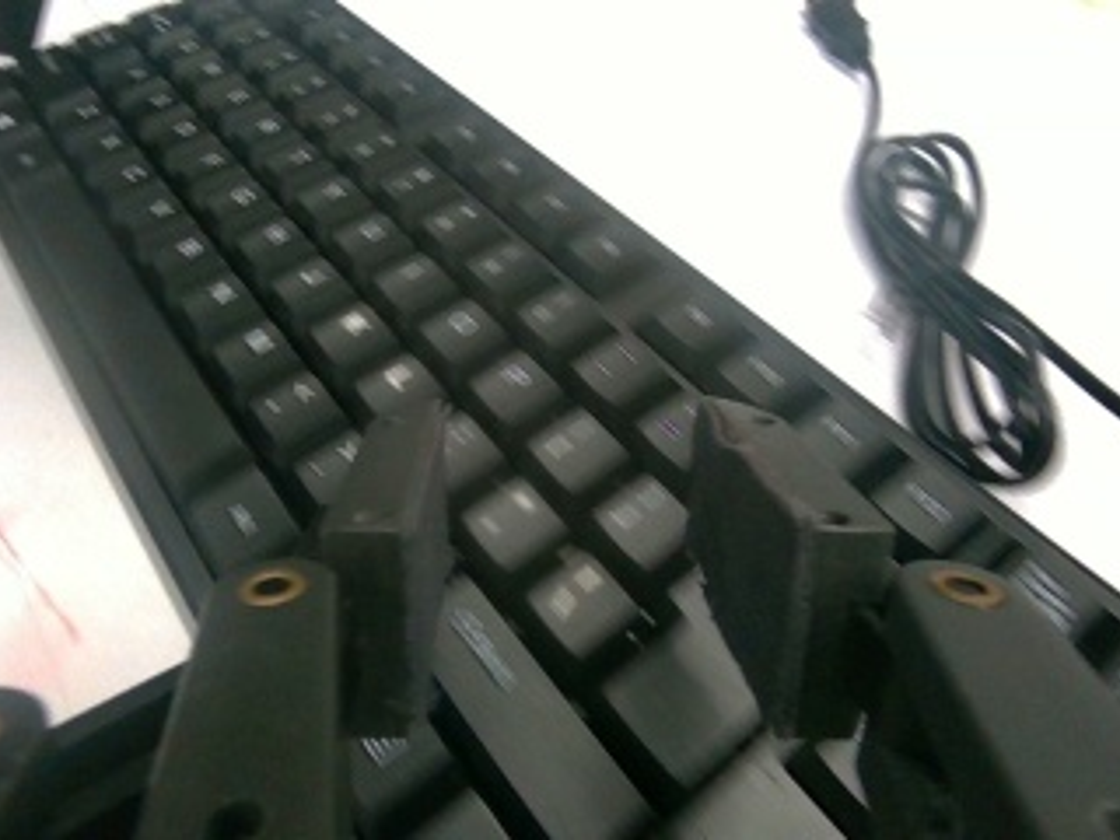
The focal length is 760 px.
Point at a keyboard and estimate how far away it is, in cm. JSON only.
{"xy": [309, 253], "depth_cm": 17.9}
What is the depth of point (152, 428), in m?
0.154
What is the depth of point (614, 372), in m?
0.154
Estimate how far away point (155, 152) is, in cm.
21.0
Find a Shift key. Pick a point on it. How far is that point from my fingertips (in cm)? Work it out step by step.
Where the fingertips would meet: pixel (562, 463), depth ~ 11.2 cm
Shift key: pixel (516, 726), depth ~ 11.6 cm
Ahead = object depth - fingertip depth = 11.6 - 11.2 = 0.4 cm
Right of the fingertips ~ -0.7 cm
Down from the fingertips ~ 4.1 cm
Straight-line distance = sqrt(ahead**2 + right**2 + down**2) = sqrt(0.4**2 + (-0.7)**2 + 4.1**2) = 4.2 cm
